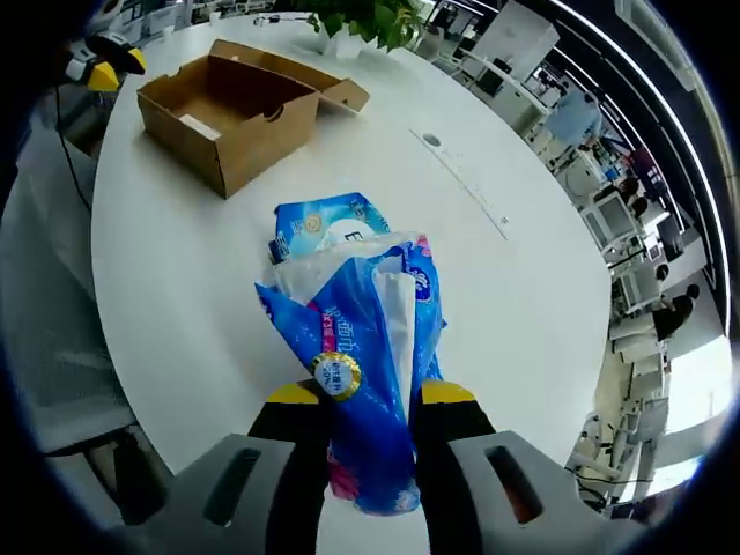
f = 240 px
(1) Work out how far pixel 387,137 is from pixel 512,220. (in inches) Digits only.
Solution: 11.1
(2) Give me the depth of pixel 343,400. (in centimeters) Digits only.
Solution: 7.5
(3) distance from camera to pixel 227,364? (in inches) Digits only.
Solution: 7.1
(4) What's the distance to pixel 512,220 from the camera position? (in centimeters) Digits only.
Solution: 40.9
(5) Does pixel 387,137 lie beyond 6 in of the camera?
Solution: Yes.
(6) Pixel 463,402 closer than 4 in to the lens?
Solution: Yes.
